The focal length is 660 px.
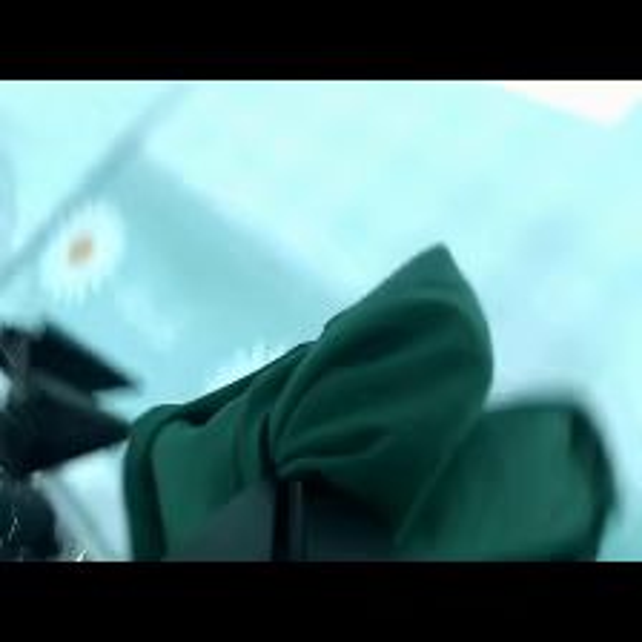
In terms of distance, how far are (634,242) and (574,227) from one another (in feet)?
0.140

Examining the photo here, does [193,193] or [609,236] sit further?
[193,193]

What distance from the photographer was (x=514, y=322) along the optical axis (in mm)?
491

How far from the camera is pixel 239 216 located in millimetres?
659

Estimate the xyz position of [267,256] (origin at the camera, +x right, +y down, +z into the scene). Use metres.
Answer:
(-0.010, -0.095, 0.622)

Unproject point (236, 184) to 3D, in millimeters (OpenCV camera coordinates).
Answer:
(-43, -177, 675)

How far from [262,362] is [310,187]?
0.179 meters

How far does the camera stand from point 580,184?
509 millimetres

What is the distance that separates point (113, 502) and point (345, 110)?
0.439m

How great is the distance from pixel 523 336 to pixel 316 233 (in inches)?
8.41

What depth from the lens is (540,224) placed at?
51.1 centimetres

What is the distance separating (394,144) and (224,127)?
0.206 metres

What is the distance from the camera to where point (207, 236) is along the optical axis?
66.8 cm

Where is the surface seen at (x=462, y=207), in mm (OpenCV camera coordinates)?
(153, -124, 547)

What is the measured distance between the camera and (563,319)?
0.475m

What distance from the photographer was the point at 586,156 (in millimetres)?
516

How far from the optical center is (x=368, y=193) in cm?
59.6

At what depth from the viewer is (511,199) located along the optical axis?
0.530m

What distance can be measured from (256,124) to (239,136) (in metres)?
0.022
